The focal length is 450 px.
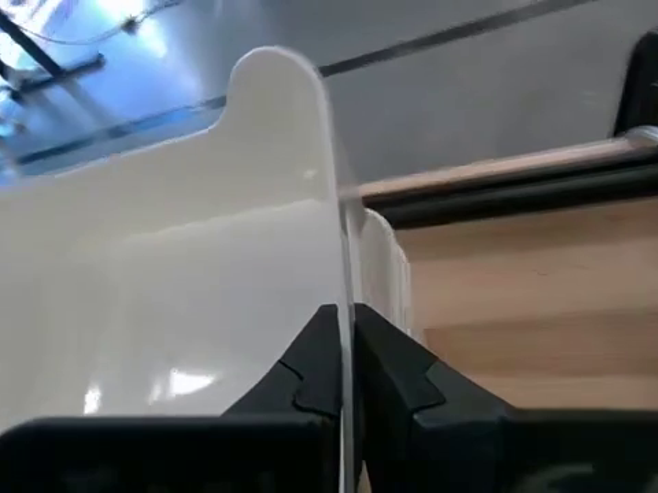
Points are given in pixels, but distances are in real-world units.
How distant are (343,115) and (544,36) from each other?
715 mm

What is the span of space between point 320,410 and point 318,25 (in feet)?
7.392

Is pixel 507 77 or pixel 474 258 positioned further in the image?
pixel 507 77

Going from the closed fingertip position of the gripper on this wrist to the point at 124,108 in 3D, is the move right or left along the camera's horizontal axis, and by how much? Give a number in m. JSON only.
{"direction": "left", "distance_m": 1.111}

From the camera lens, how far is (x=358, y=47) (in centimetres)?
186.6

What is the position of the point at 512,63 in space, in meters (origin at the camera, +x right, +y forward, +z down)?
(0.608, 1.519, -0.611)

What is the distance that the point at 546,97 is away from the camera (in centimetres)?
139.2

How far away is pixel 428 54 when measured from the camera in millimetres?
1686

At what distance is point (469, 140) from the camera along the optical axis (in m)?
1.413

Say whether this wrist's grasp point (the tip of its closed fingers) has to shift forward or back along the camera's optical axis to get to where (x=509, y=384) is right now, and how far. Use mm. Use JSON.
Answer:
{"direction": "forward", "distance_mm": 126}

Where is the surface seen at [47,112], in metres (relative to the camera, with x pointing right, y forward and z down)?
(-1.750, 2.635, -0.831)

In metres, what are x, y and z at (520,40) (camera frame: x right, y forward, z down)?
(0.653, 1.561, -0.708)

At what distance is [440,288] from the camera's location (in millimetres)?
275

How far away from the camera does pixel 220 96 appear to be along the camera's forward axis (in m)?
2.051

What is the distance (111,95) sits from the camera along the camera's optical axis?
245.7 cm

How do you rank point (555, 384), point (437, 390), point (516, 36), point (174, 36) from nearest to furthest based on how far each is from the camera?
point (437, 390), point (555, 384), point (516, 36), point (174, 36)

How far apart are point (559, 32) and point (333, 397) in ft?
5.881

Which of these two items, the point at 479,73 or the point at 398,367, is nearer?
the point at 398,367

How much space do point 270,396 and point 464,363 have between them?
0.686 feet

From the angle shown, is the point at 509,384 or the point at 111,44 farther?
the point at 111,44

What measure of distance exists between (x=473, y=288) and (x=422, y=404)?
0.219m

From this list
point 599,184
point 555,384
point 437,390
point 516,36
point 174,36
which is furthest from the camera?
point 174,36

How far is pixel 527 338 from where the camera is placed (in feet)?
0.801

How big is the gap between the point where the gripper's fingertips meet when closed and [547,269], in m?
0.192

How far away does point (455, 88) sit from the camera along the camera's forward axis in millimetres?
1548

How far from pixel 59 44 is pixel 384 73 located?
251.7 cm

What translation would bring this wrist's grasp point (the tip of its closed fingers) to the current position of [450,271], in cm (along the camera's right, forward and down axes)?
(7.1, 16.9, -0.3)
